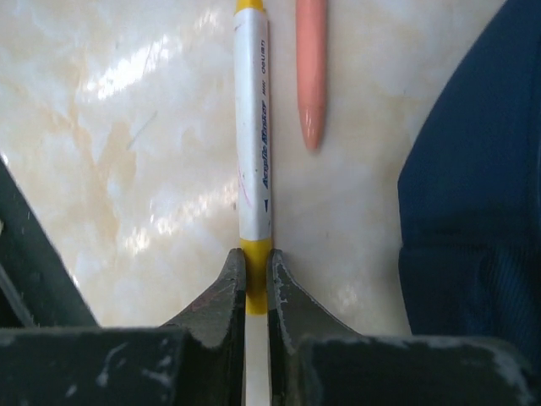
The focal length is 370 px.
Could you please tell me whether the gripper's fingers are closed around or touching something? Yes, they are.
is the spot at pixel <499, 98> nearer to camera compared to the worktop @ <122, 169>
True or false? true
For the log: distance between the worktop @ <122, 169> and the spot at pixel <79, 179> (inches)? 0.8 in
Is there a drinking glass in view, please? No, there is no drinking glass in view.
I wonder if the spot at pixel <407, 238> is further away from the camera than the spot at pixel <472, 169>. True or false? true
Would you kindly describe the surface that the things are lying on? It is a shiny, cream-coloured surface with a marble-like pattern.
